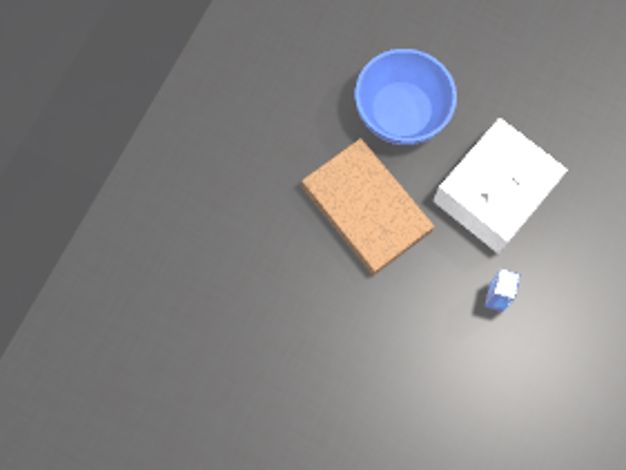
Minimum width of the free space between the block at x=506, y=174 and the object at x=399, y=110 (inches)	1.4 inches
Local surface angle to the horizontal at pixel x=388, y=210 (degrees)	0 deg
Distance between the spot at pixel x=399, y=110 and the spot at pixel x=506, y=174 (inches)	5.3 inches
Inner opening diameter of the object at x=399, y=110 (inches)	3.7 inches
